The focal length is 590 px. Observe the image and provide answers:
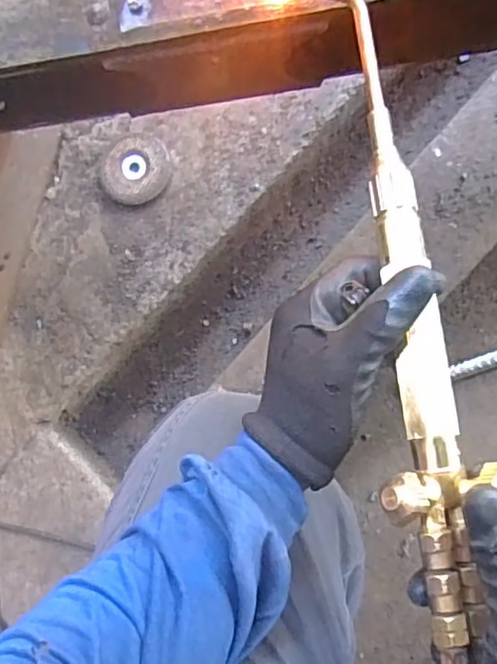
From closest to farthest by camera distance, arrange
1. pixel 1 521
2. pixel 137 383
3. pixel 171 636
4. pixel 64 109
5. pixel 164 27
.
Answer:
pixel 171 636 → pixel 164 27 → pixel 64 109 → pixel 1 521 → pixel 137 383

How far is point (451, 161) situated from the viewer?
68.0 centimetres

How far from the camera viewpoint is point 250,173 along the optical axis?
2.465ft

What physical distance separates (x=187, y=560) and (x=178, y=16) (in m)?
0.365

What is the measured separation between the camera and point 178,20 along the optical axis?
430 millimetres

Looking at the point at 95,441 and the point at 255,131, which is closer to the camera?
the point at 255,131

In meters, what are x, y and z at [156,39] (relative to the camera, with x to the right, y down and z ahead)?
(-0.065, -0.203, 0.430)

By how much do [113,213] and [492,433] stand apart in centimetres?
56.9

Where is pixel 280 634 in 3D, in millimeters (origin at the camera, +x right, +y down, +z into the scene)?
(21, 205, 388)

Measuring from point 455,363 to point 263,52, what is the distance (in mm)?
491

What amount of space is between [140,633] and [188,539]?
0.056 meters

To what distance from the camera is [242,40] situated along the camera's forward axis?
43.8 cm

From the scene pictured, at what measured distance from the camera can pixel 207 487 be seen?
0.337 metres

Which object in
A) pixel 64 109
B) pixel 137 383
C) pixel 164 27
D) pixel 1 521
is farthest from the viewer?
pixel 137 383

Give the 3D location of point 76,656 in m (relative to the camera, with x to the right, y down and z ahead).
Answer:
(-0.090, 0.170, 0.293)

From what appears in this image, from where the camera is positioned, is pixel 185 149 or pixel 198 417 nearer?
pixel 198 417

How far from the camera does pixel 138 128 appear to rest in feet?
2.523

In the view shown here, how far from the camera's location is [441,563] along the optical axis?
0.310 meters

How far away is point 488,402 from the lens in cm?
79.2

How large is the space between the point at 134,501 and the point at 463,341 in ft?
1.787

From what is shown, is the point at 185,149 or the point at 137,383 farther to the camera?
the point at 137,383

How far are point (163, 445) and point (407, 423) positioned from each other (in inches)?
7.60

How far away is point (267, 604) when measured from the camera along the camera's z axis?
1.152ft
